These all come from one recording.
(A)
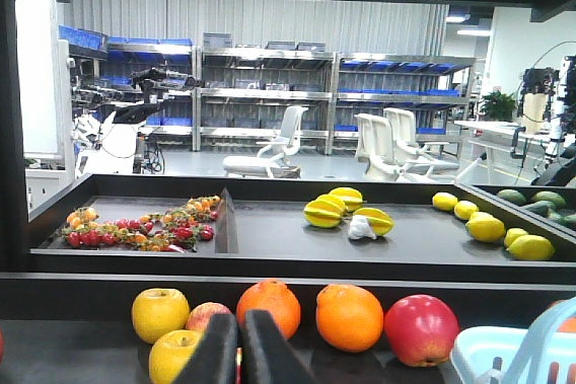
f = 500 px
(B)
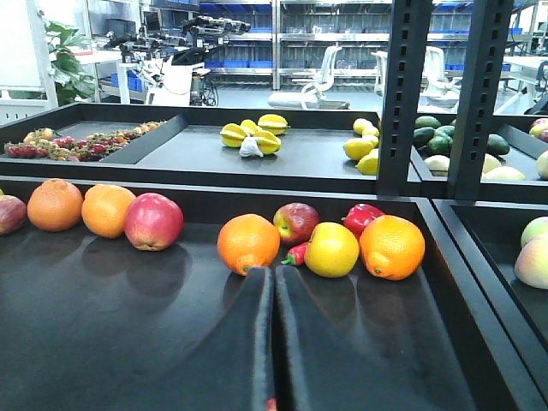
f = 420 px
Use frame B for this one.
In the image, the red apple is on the left.
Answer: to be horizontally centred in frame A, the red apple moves left.
